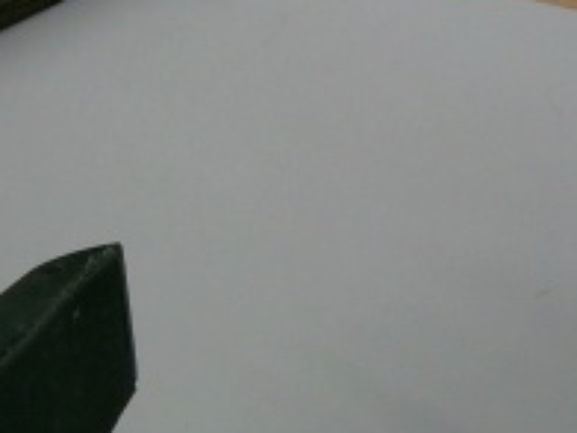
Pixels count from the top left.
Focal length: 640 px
### What distance is there between point (136, 284) and point (19, 243) (inches)? Leave out the unit.
2.6

### What distance is there between point (66, 178) and point (222, 316) (inches)? Leave out the unit.
5.0

### What distance is there between point (225, 72) and point (198, 175) (inches)? Leave out the unit.
3.7

### Please compare point (198, 175) and point (136, 284) and say which is nearer to the camera.
point (136, 284)

